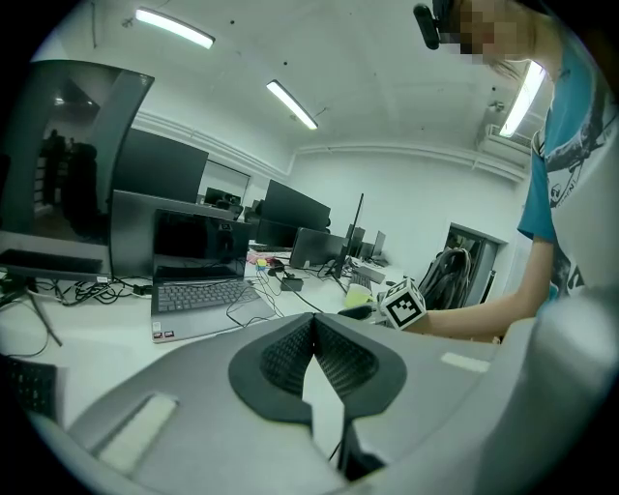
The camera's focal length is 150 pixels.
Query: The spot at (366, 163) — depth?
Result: Depth: 2.66 meters.
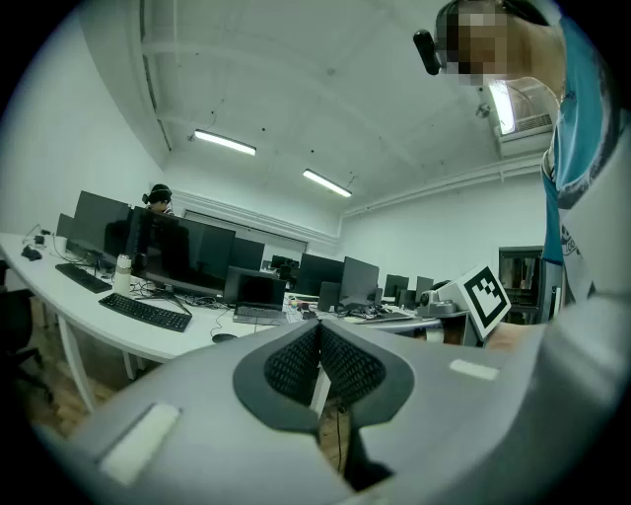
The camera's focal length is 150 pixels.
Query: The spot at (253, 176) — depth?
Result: Depth: 3.28 meters.
